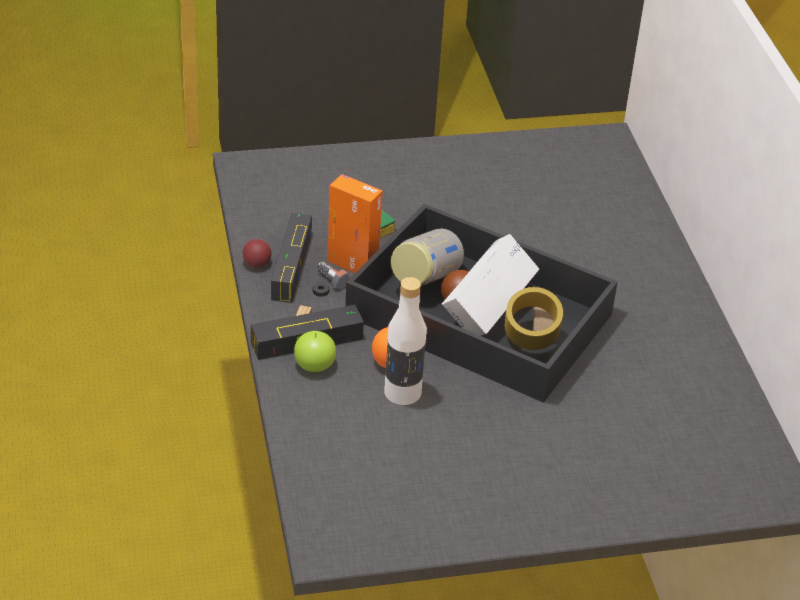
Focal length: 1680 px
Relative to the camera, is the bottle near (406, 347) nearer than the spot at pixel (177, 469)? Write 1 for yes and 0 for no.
1
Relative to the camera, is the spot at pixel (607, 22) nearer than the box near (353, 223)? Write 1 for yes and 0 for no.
0
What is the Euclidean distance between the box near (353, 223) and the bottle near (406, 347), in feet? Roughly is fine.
I get 1 ft.
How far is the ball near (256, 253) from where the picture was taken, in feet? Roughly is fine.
Approximately 10 ft.
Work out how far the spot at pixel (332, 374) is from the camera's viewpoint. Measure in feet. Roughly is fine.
9 ft from the camera.
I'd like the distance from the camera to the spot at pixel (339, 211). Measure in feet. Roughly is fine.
9 ft, roughly.
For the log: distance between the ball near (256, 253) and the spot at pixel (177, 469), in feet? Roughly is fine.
The distance is about 3 ft.
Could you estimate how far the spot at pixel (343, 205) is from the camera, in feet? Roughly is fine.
It's about 9 ft away.
